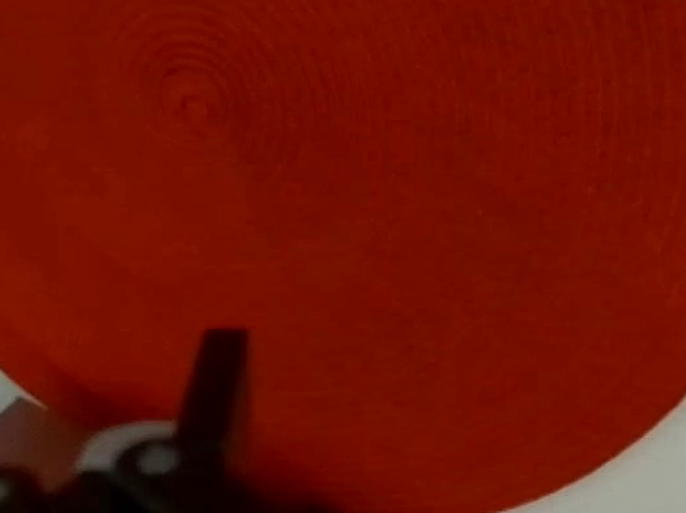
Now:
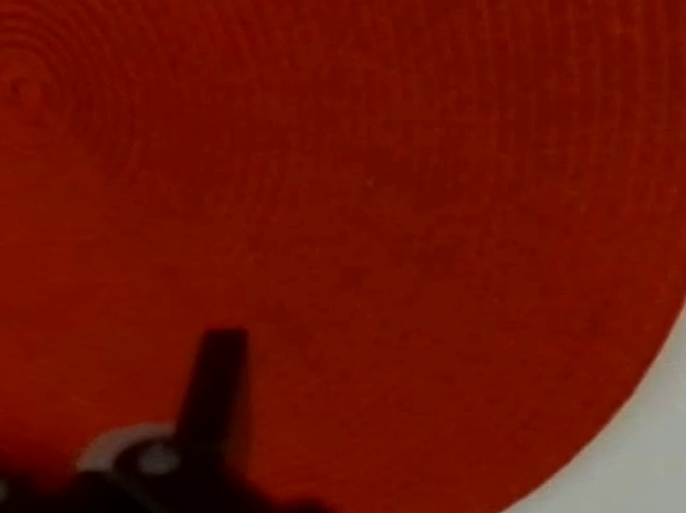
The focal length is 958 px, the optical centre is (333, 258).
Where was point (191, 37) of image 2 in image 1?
[347, 80]
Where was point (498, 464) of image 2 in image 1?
[556, 453]
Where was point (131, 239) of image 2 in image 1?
[265, 238]
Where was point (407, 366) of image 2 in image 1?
[489, 365]
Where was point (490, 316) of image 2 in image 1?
[567, 331]
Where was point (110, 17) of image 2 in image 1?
[279, 56]
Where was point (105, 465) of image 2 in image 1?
on the gripper
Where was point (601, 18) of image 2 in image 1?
out of view
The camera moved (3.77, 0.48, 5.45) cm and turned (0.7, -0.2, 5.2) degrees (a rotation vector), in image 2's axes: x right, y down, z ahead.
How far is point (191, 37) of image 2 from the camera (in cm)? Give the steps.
Same point in image 1: (347, 80)
Lens distortion: small
Without the rotation = (347, 80) rotated by (-0.7, 0.2, -5.2) degrees = (335, 91)
Disparity in x = 335 - 191 = 144 px
Pixels from centre = 335 - 333 = 2 px
Depth = (focal length * move right - pixels from centre * move ahead) / disparity = (958 * 3.77 - 2 * 5.45) / 144 = (3611.66 - 10.9) / 144 = 3600.76 / 144 = 25.0 cm
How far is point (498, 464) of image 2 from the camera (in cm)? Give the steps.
Same point in image 1: (556, 453)
Lens distortion: small
Without the rotation = (556, 453) rotated by (-0.7, 0.2, -5.2) degrees = (577, 444)
Disparity in x = 577 - 498 = 79 px
Pixels from centre = 577 - 333 = 244 px
Depth = (focal length * move right - pixels from centre * move ahead) / disparity = (958 * 3.77 - 244 * 5.45) / 79 = (3611.66 - 1329.8) / 79 = 2281.86 / 79 = 28.9 cm
